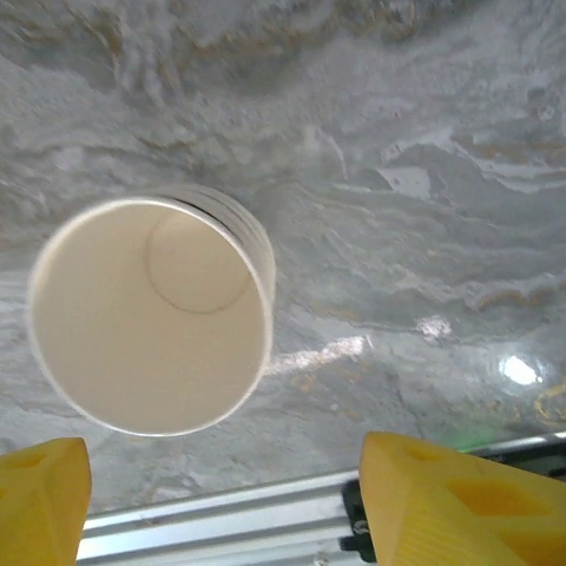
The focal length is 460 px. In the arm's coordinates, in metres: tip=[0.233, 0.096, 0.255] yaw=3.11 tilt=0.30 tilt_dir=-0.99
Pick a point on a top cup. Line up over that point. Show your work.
Top cup: at (139, 339)
Going straight down, the gripper lands at: (257, 349)
Offset right in the image ≈ -0.063 m
Offset up in the image ≈ -0.015 m (measured parallel to the ground, though from here the point appears above the landing spot)
Image right, in the arm's axes = (cos(yaw), sin(yaw)) = (cos(3.11), sin(3.11)) = (-1.000, 0.032)
Image up, in the arm's axes = (-sin(yaw), cos(yaw)) = (-0.032, -1.000)
Move = offset right × image right + offset up × image up = -0.063 × (-1.000, 0.032) + (-0.015) × (-0.032, -1.000) = (0.063, 0.013) m
New position = tip + move = (0.233, 0.096) + (0.063, 0.013) = (0.296, 0.109) m
Length of the move = √(0.063² + 0.013²) = 0.064 m
Lined up already (within 0.02 m)? 0.064 ≥ 0.02, so no
